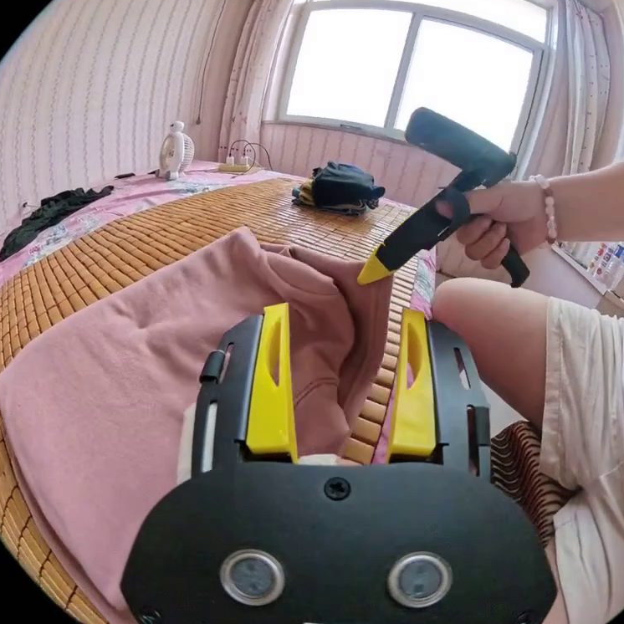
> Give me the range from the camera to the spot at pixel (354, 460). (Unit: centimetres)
Roughly 20.8 centimetres.
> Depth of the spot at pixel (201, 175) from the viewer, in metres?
Maybe 1.303 metres.
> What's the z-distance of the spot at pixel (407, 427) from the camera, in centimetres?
Around 6.4 centimetres.
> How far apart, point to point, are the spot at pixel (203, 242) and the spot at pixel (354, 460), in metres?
About 0.586 metres apart.
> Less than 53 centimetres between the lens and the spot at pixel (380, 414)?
yes
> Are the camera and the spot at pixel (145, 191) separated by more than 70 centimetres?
yes
